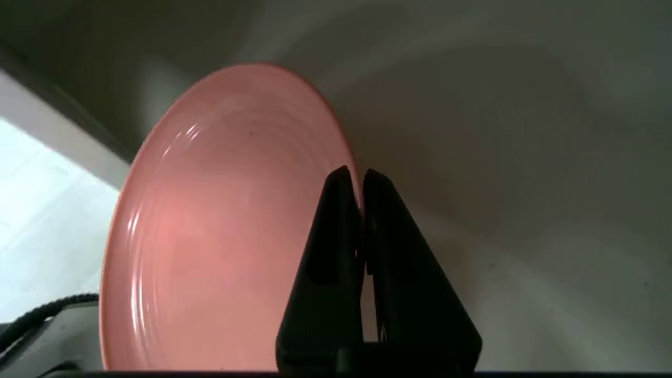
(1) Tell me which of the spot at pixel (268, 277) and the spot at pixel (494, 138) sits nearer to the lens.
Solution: The spot at pixel (268, 277)
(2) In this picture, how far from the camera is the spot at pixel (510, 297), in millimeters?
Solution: 152 millimetres
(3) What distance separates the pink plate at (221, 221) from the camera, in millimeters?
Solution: 171 millimetres
